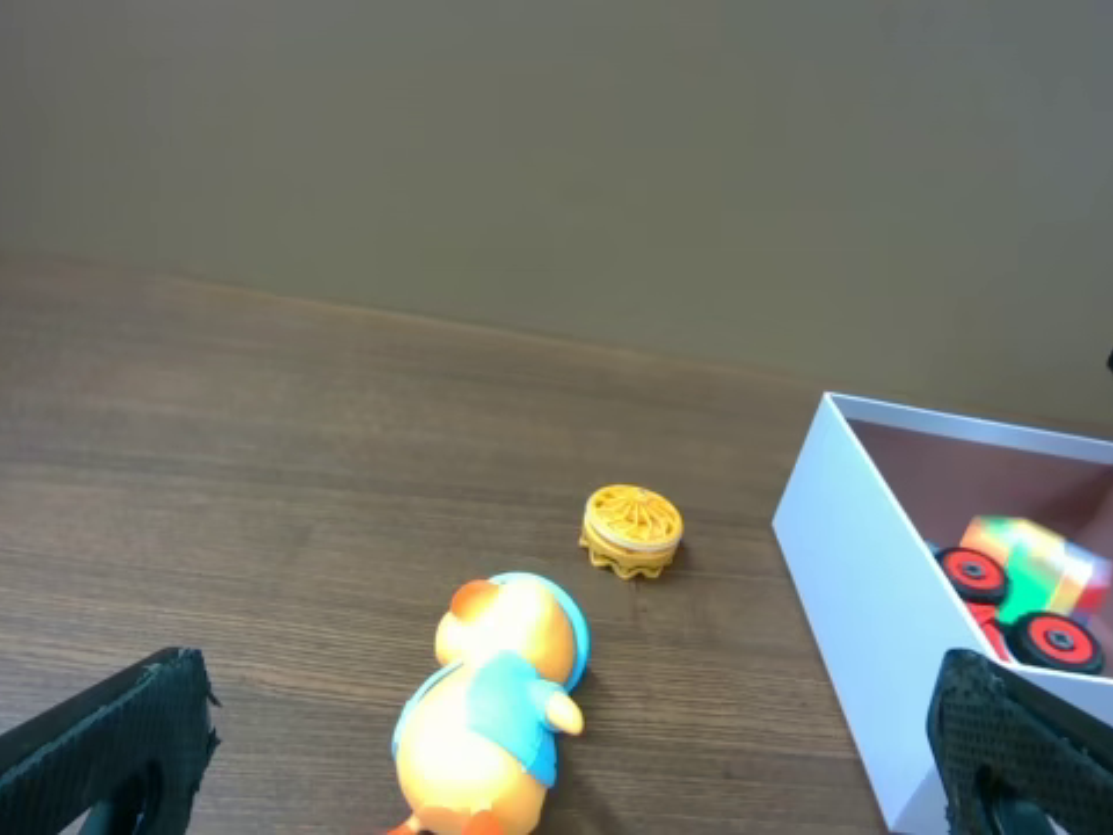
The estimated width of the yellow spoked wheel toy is 5 centimetres.
